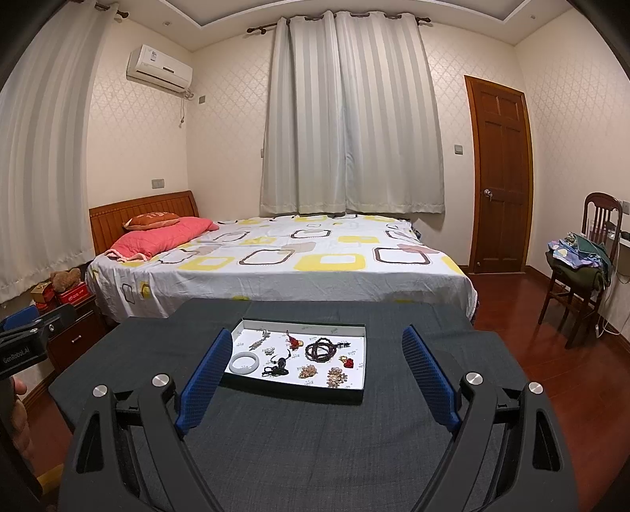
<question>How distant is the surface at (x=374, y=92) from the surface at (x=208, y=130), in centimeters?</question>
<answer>169.3 centimeters</answer>
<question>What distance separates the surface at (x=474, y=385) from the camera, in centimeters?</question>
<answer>6.3 centimeters</answer>
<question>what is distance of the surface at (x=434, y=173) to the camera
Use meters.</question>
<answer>1.884 meters</answer>
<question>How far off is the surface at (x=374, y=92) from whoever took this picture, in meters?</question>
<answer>1.745 meters</answer>
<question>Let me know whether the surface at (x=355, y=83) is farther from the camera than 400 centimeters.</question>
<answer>no</answer>
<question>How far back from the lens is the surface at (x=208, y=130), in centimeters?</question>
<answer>214.4 centimeters</answer>
